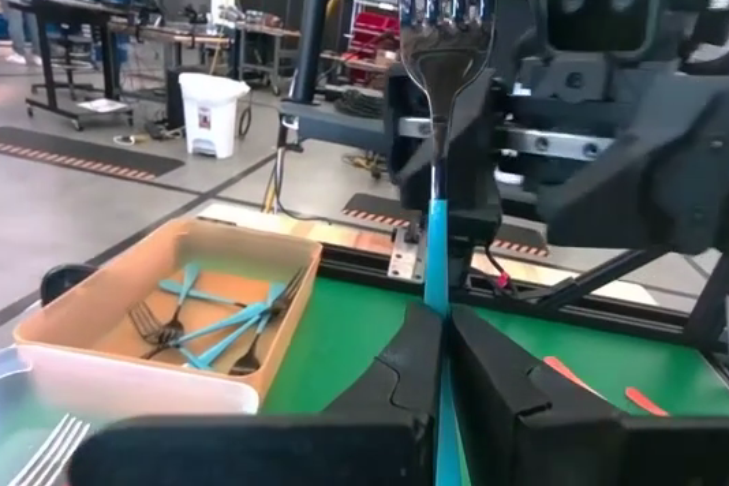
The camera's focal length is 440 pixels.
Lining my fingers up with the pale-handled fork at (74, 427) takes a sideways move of 25.4 cm left.
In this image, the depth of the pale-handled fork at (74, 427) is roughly 32.3 cm.
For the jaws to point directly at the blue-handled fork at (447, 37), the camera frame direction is up.
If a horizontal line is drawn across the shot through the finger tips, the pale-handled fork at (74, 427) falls below it.
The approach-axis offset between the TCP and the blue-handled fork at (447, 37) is 1.5 cm.
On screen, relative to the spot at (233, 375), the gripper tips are higher.
